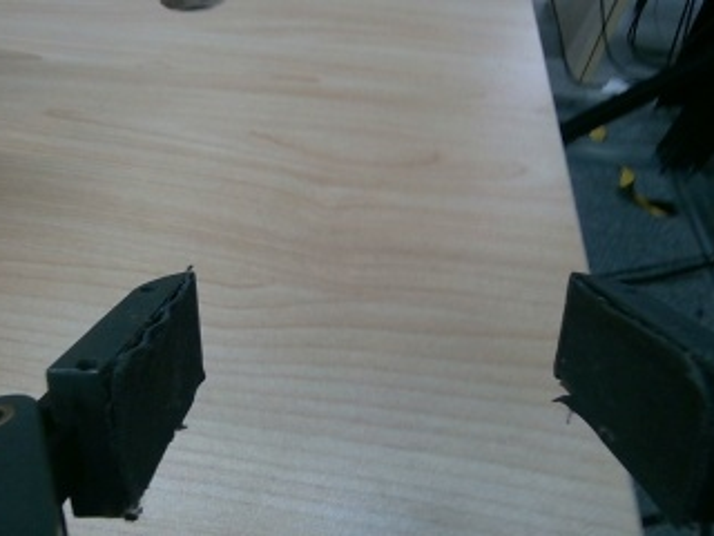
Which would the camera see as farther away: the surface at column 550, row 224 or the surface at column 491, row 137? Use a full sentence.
Between the surface at column 550, row 224 and the surface at column 491, row 137, the more distant from the lens is the surface at column 491, row 137.
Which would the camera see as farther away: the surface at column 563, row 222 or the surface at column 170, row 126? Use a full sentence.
Between the surface at column 563, row 222 and the surface at column 170, row 126, the more distant from the lens is the surface at column 170, row 126.
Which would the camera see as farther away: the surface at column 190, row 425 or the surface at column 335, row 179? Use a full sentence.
Between the surface at column 190, row 425 and the surface at column 335, row 179, the more distant from the lens is the surface at column 335, row 179.
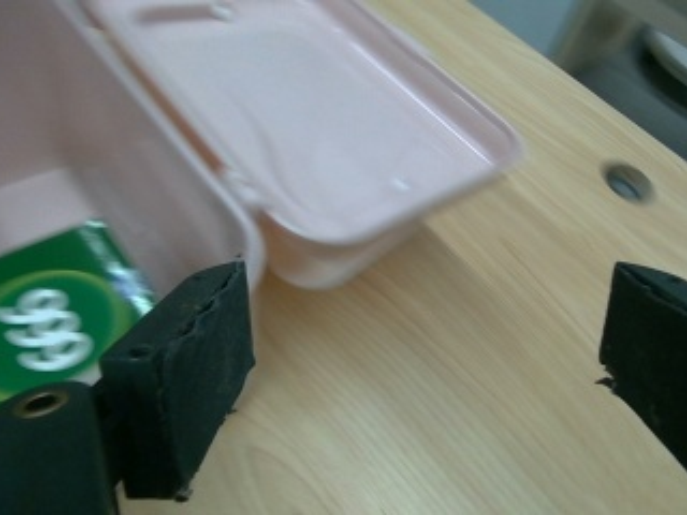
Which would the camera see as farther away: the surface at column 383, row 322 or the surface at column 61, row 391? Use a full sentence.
Between the surface at column 383, row 322 and the surface at column 61, row 391, the more distant from the lens is the surface at column 383, row 322.
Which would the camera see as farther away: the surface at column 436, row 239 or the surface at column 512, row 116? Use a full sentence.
Between the surface at column 436, row 239 and the surface at column 512, row 116, the more distant from the lens is the surface at column 512, row 116.
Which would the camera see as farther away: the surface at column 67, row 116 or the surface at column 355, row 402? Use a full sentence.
Between the surface at column 67, row 116 and the surface at column 355, row 402, the more distant from the lens is the surface at column 67, row 116.
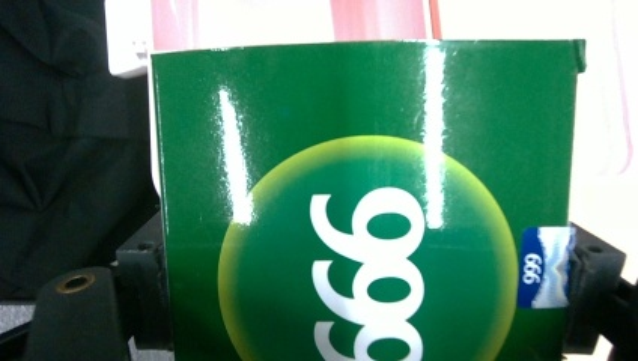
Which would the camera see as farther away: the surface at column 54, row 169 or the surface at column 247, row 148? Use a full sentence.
Between the surface at column 54, row 169 and the surface at column 247, row 148, the more distant from the lens is the surface at column 54, row 169.
